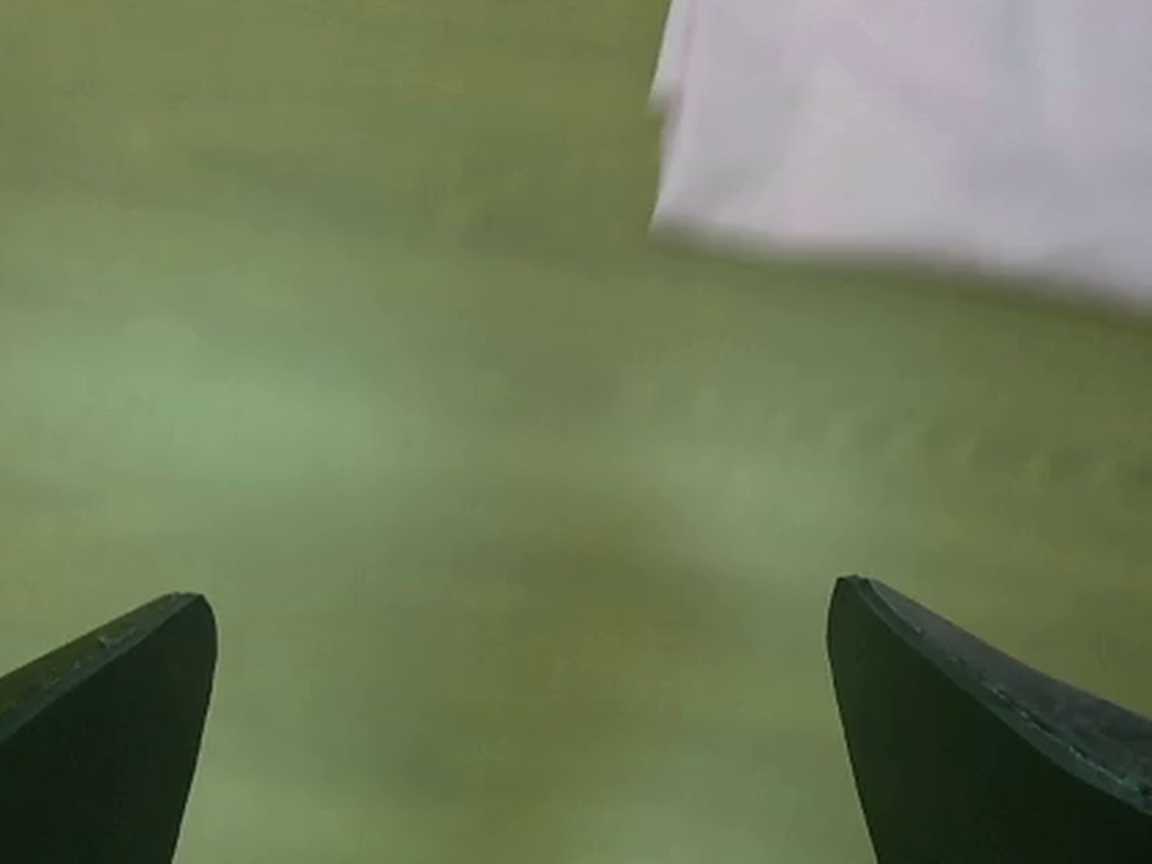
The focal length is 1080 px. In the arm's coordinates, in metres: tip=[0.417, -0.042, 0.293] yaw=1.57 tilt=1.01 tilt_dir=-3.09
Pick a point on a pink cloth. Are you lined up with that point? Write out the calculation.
Pink cloth: pixel (1055, 44)
Where the gripper would land if it went straight down: (600, 610)
Offset right in the picture ≈ 0.169 m
Offset up in the picture ≈ 0.199 m
Picture right, in the arm's axes = (cos(yaw), sin(yaw)) = (cos(1.57), sin(1.57)) = (0.001, 1.000)
Picture up, in the arm's axes = (-sin(yaw), cos(yaw)) = (-1.000, 0.001)
Move = offset right · picture right + offset up · picture up = 0.169 · (0.001, 1.000) + 0.199 · (-1.000, 0.001) = (-0.199, 0.169) m
Goal = tip + move = (0.417, -0.042) + (-0.199, 0.169) = (0.218, 0.127) m
Distance to move = √((-0.199)² + 0.169²) = 0.261 m
Lined up (within 0.02 m)? 0.261 ≥ 0.02, so no
